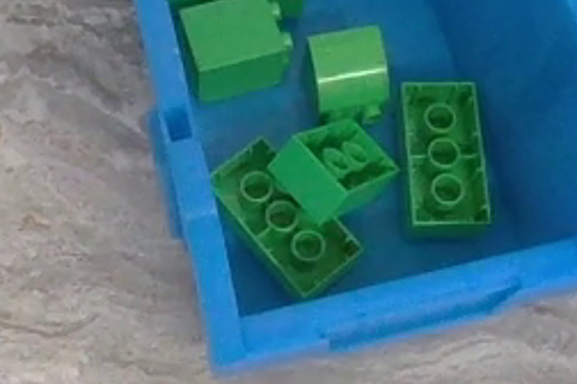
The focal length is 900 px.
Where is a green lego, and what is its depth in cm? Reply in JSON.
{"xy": [310, 254], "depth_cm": 36.1}
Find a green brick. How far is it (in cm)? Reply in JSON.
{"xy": [330, 168], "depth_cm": 35.0}
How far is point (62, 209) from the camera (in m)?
0.39
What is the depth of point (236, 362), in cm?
30.9
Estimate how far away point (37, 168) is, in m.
0.40
